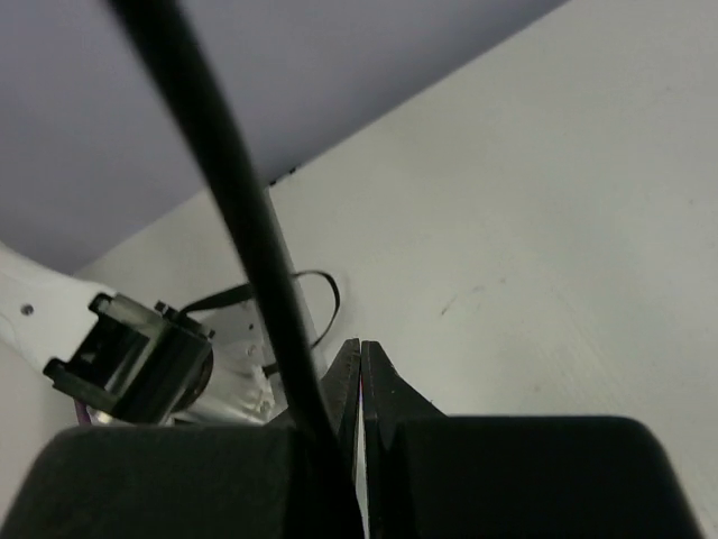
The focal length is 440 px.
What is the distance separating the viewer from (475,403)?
332mm

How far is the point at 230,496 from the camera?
30mm

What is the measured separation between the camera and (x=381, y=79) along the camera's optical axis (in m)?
0.533

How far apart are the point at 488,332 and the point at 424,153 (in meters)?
0.212

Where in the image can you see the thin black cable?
(230, 192)

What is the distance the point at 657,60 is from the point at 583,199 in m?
0.166

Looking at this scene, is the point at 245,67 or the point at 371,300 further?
the point at 245,67

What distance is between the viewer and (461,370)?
1.140ft

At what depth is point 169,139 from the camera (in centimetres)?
50.3

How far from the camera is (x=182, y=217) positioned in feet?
1.863

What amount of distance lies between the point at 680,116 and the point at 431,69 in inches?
11.01

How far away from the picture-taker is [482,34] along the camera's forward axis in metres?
0.532

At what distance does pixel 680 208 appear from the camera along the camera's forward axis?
1.111 ft

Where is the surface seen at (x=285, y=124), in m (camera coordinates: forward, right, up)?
(0.534, -0.096, 0.180)

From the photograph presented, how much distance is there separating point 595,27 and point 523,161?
0.181m

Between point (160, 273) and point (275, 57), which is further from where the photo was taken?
point (160, 273)

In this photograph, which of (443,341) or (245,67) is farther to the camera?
(245,67)

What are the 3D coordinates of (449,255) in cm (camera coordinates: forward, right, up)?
(40.0, 7.7, 1.6)
